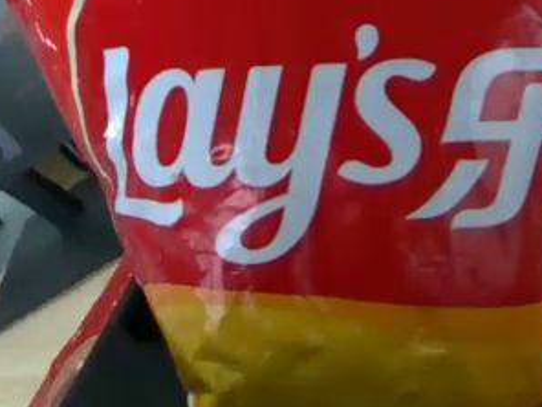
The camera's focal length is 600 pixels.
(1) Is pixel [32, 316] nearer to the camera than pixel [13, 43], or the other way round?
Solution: pixel [13, 43]
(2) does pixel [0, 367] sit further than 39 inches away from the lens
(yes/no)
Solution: No.
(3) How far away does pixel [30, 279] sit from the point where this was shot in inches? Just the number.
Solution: 26.5
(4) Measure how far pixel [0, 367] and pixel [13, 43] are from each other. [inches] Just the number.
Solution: 12.4
